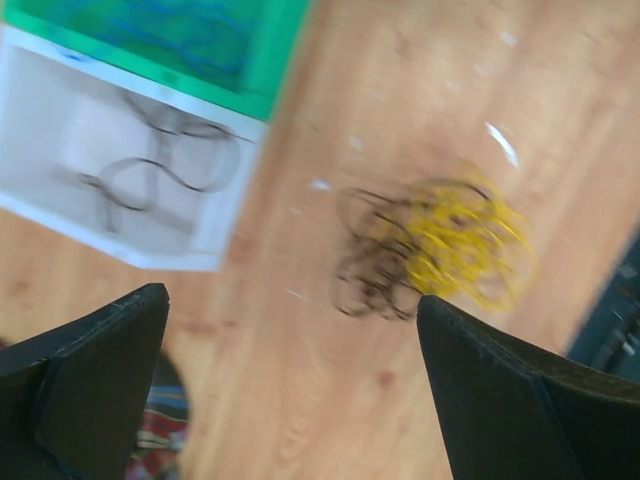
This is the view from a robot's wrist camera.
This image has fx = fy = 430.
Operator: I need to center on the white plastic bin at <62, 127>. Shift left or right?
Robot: Left.
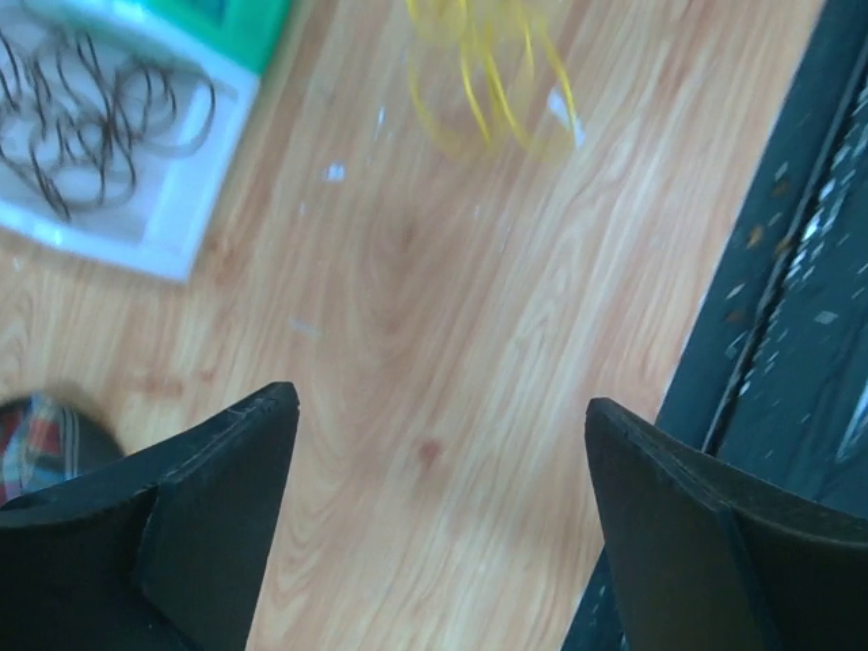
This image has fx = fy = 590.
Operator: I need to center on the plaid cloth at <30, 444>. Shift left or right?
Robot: Left.
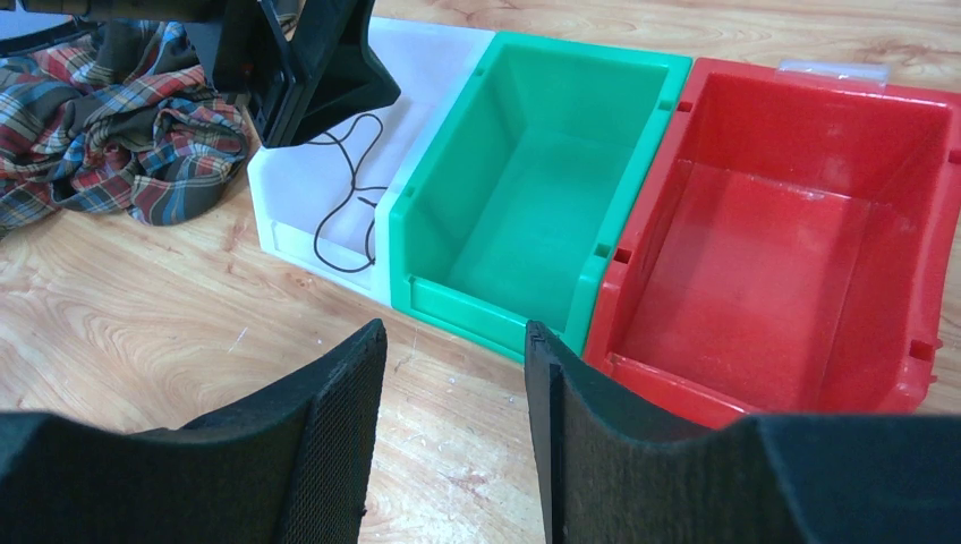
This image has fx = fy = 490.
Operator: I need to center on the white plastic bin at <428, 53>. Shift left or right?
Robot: Left.
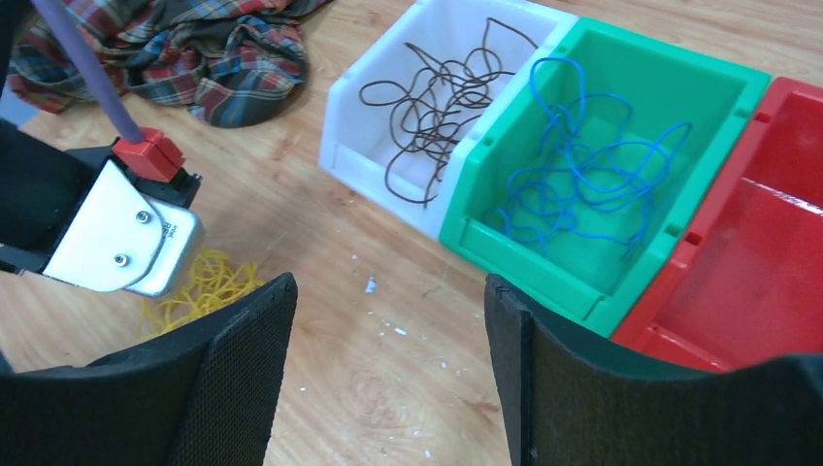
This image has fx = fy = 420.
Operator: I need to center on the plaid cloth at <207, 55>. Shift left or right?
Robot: Left.
